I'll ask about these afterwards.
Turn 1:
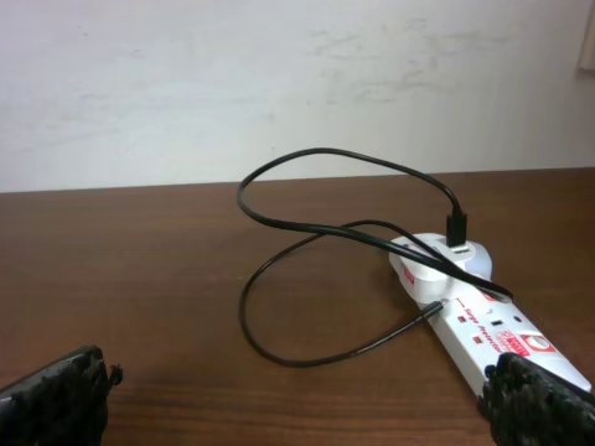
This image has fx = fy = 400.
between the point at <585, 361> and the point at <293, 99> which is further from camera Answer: point at <293, 99>
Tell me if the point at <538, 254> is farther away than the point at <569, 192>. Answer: nope
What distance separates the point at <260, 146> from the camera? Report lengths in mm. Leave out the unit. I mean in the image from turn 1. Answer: 608
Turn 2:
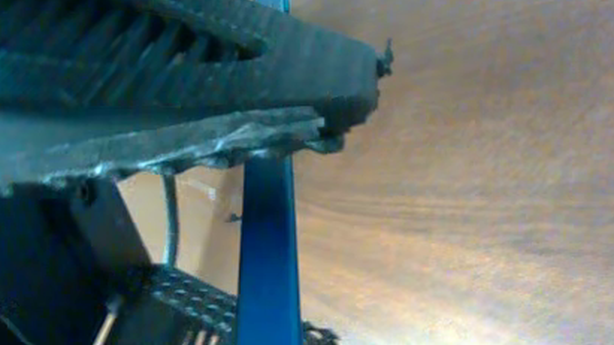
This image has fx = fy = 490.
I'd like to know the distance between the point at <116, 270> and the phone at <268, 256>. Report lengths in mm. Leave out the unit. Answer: 85
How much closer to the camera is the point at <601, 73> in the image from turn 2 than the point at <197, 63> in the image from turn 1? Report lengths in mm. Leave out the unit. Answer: 233
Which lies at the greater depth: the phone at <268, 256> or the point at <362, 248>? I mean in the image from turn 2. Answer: point at <362, 248>
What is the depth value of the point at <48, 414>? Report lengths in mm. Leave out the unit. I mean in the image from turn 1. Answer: 75
